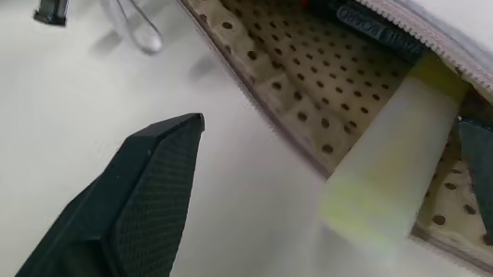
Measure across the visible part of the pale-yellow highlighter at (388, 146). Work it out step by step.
Real size ~ 2.3 cm
Opposite edges: (365, 131), (431, 175)
Size in pixels = sqrt((431 - 365)**2 + (175 - 131)**2) = 79 px
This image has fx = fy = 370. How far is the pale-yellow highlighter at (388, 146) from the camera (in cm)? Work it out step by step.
Depth = focal length * real size / size in pixels = 370 * 2.3 / 79 = 10.8 cm
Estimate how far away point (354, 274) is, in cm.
14.4
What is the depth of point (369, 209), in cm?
9.8
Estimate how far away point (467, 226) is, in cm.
10.5
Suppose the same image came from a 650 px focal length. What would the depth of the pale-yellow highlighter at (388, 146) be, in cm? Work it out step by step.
Depth = focal length * real size / size in pixels = 650 * 2.3 / 79 = 18.9 cm
